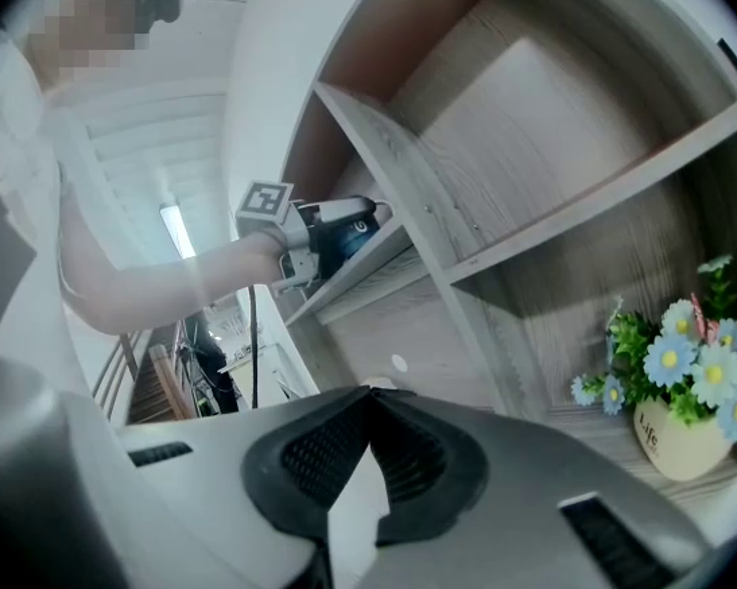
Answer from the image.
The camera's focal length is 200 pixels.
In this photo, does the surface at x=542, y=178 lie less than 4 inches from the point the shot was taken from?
no
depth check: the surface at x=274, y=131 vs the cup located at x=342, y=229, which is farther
surface at x=274, y=131
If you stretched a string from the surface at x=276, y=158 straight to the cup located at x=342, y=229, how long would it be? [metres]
0.63
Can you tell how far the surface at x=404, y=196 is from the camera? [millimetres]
172
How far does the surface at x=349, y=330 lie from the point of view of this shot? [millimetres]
608
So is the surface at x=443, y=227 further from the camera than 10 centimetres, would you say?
yes
